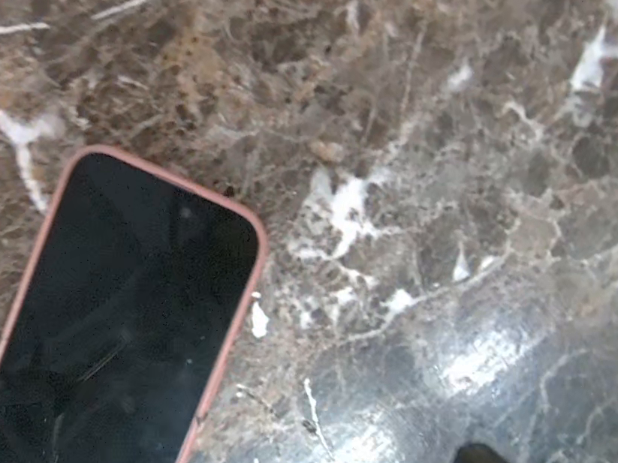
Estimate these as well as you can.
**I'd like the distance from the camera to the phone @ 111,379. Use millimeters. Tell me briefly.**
Roughly 168 mm from the viewpoint.

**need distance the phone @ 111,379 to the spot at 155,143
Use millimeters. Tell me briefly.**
About 78 mm.

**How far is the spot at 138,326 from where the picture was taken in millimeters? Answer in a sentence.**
It's about 167 mm away.

